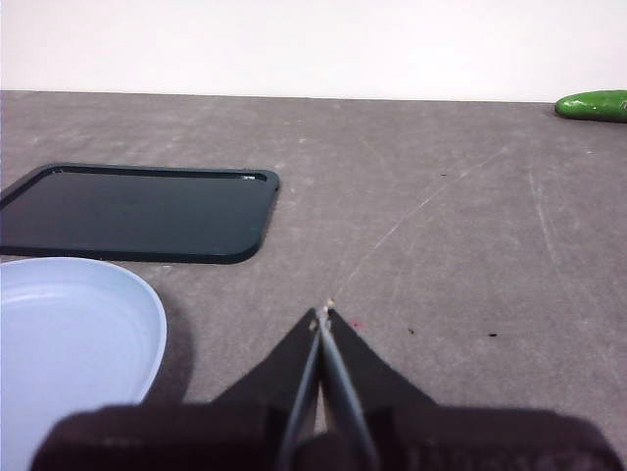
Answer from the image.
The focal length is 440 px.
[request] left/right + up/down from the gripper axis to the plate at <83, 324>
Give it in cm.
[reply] 16.2 centimeters to the left and 9.4 centimeters down
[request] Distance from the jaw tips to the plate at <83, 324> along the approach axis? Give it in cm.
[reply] 15.5 centimeters
